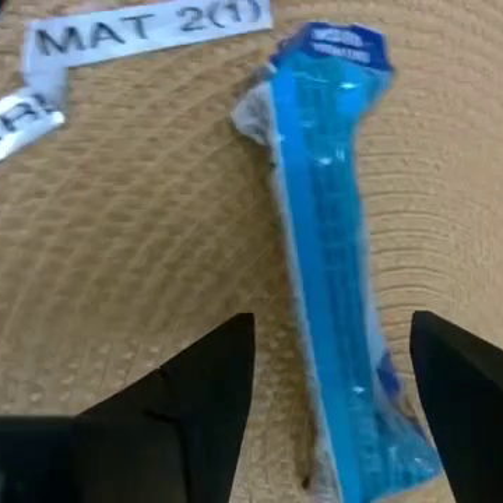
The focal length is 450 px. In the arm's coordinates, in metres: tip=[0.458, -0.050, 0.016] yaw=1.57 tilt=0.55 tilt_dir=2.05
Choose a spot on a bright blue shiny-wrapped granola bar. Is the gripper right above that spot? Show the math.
Bright blue shiny-wrapped granola bar: pixel (331, 241)
Spot straight below the gripper: (337, 335)
Error right in the image ≈ -0.008 m
Error up in the image ≈ 0.024 m
Image right, in the arm's axes = (cos(yaw), sin(yaw)) = (cos(1.57), sin(1.57)) = (0.001, 1.000)
Image up, in the arm's axes = (-sin(yaw), cos(yaw)) = (-1.000, 0.001)
Move = error right × image right + error up × image up = -0.008 × (0.001, 1.000) + 0.024 × (-1.000, 0.001) = (-0.024, -0.008) m
Target = tip + move = (0.458, -0.050) + (-0.024, -0.008) = (0.434, -0.058) m
Length of the move = √((-0.024)² + (-0.008)²) = 0.025 m
Lined up (within 0.02 m)? 0.025 ≥ 0.02, so no
